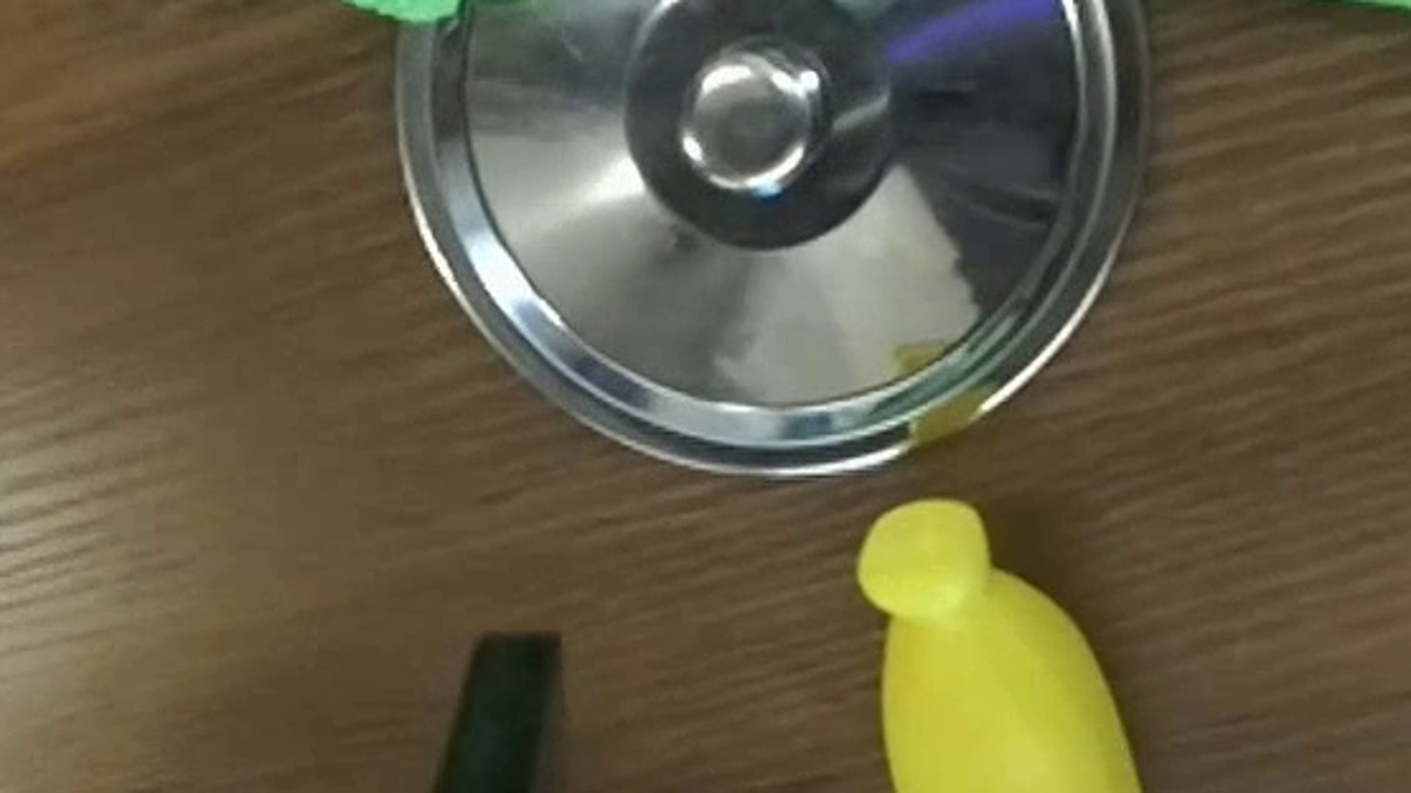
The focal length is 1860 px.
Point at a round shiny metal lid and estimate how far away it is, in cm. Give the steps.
Position in the image: (766, 209)
Edges: (402, 135), (1114, 250)
Apparent size = √((1114 - 402)² + (250 - 135)²) = 721 px
Physical size ≈ 9.5 cm
Depth = focal length · physical size / apparent size = 1860 · 9.5 / 721 = 24.5 cm
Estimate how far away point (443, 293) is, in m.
0.257
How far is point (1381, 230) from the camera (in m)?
0.231
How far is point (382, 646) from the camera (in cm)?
27.7
